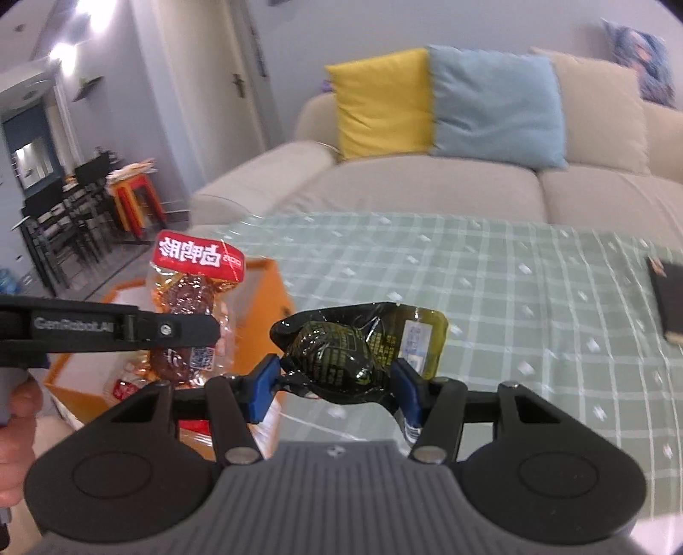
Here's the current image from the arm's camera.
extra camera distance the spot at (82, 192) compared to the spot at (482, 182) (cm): 152.3
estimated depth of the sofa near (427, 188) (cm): 75.5
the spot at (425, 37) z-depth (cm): 99.5
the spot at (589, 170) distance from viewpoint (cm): 68.9
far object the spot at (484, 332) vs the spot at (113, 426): spot at (484, 332)
